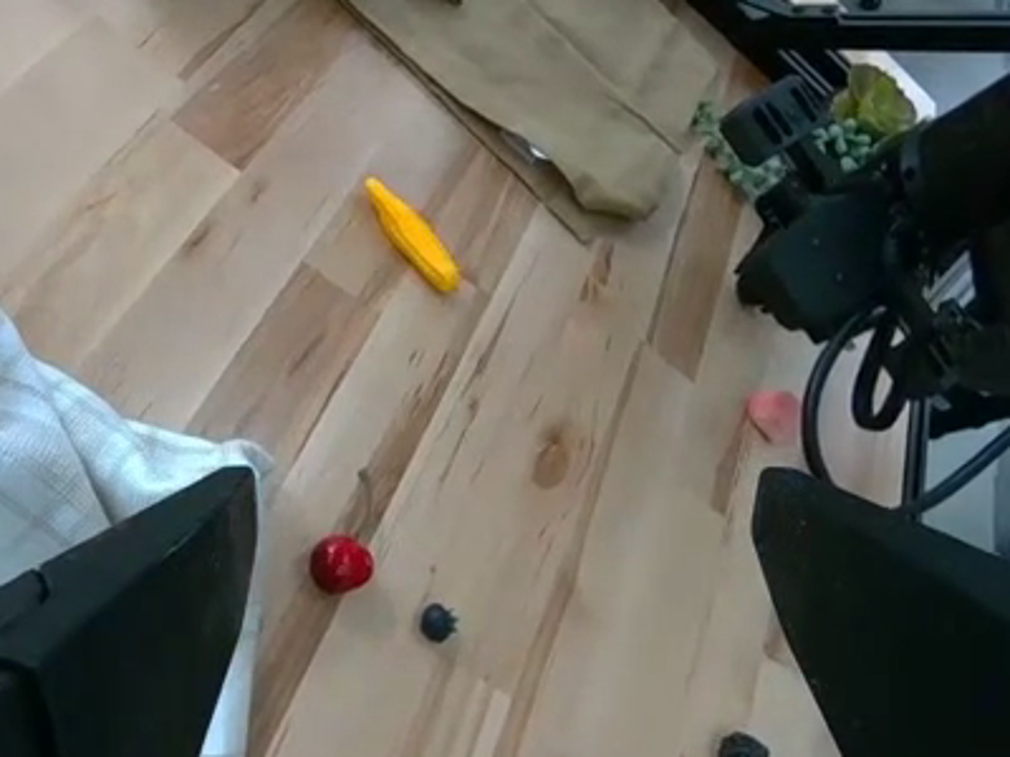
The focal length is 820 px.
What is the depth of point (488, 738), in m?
0.339
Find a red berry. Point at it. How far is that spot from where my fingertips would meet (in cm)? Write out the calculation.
Where the fingertips would meet: at (524, 511), depth ≈ 11.0 cm
Red berry: at (339, 561), depth ≈ 31.1 cm
Forward = object depth - fingertip depth = 31.1 - 11.0 = 20.1 cm
Right of the fingertips ≈ -5.2 cm
Down from the fingertips ≈ 5.4 cm
Total distance = √(forward² + right² + down²) = √(20.1² + (-5.2)² + 5.4²) = 21.5 cm
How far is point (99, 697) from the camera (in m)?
0.066
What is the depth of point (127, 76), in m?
0.355
